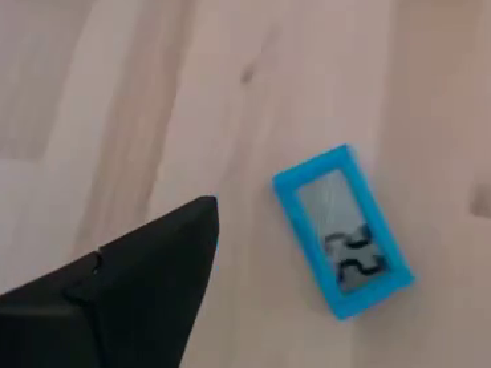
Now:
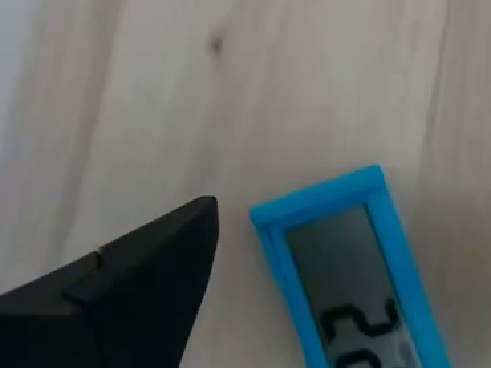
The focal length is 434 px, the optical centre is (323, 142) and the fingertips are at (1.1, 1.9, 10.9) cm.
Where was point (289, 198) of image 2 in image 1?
[296, 168]
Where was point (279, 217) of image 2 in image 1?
[290, 180]
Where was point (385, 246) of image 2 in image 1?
[357, 193]
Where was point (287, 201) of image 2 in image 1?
[294, 170]
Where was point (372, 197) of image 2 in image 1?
[344, 164]
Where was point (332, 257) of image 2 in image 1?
[326, 203]
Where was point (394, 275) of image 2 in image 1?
[365, 210]
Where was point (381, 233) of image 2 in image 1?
[353, 185]
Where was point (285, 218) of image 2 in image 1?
[294, 180]
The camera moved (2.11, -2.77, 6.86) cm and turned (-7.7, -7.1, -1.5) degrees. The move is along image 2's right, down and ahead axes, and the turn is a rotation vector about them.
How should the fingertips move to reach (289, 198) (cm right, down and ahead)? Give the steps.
Match in image 1: (296, 168)
Lens distortion: small
Without the rotation = (296, 168) rotated by (7.7, 7.1, 1.5) degrees = (350, 110)
Shift in y = 110 − 198 = -88 px
Pixels from centre = 110 − 142 = -32 px
Depth = (focal length × move down − pixels from centre × move ahead) / shift = (434 × (-2.77) − (-32) × 6.86) / (-88) = (-1202.18 − (-219.52)) / (-88) = -982.66 / (-88) = 11.2 cm
Right of the camera = (x − centre x) × depth / focal length = (289 − 323) × 11.2 / 434 = -0.9 cm
Down from the camera = (y − centre y) × depth / focal length = (198 − 142) × 11.2 / 434 = 1.4 cm
Offset = (right, down, depth) − fingertips = (-0.9, 1.4, 11.2) − (1.1, 1.9, 10.9) = (-2.0, -0.5, 0.3) cm
Between the fingers? yes
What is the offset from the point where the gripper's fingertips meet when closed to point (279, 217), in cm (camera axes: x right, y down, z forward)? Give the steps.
Match in image 1: (290, 180)
Lens distortion: small
Without the rotation = (290, 180) rotated by (7.7, 7.1, 1.5) degrees = (344, 121)
Shift in y = 121 − 217 = -96 px
Pixels from centre = 121 − 142 = -21 px
Depth = (focal length × move down − pixels from centre × move ahead) / shift = (434 × (-2.77) − (-21) × 6.86) / (-96) = (-1202.18 − (-144.06)) / (-96) = -1058.12 / (-96) = 11.0 cm
Right of the camera = (x − centre x) × depth / focal length = (279 − 323) × 11.0 / 434 = -1.1 cm
Down from the camera = (y − centre y) × depth / focal length = (217 − 142) × 11.0 / 434 = 1.9 cm
Offset = (right, down, depth) − fingertips = (-1.1, 1.9, 11.0) − (1.1, 1.9, 10.9) = (-2.2, 0.0, 0.1) cm
Between the fingers? maybe
